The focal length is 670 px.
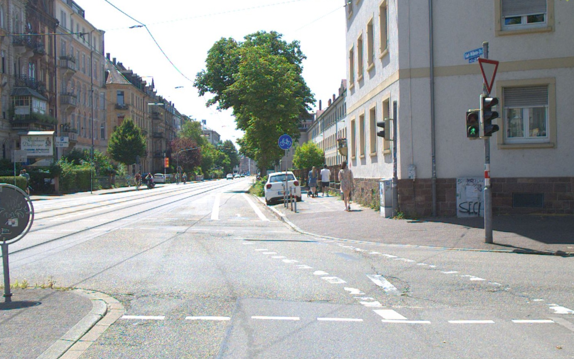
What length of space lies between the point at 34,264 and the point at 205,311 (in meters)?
4.73

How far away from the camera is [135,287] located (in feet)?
28.3

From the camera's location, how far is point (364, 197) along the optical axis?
2554cm

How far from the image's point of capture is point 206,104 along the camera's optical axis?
61280mm

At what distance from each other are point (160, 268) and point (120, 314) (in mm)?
3267

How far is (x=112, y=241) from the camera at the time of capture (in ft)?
47.7

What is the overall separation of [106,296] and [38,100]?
5609cm

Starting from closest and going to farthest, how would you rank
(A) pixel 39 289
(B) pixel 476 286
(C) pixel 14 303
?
(C) pixel 14 303
(A) pixel 39 289
(B) pixel 476 286

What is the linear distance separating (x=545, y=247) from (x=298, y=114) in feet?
120

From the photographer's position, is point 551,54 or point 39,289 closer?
point 39,289

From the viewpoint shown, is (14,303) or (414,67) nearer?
(14,303)

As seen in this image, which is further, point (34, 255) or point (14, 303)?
point (34, 255)

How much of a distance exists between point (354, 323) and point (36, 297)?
370 cm

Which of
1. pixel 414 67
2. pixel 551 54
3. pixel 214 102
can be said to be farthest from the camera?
pixel 214 102

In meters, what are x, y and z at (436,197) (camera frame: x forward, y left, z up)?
(19.09, -4.27, -0.48)

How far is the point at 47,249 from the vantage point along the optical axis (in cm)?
1341

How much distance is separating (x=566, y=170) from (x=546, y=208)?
111 cm

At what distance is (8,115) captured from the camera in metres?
57.4

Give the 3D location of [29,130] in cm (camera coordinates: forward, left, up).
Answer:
(5755, 2236, 404)

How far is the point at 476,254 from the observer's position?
41.3 ft

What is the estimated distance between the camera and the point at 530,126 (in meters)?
18.6

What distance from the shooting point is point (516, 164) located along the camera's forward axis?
18.5m

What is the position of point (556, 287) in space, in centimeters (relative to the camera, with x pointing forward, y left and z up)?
(882, -355, -136)
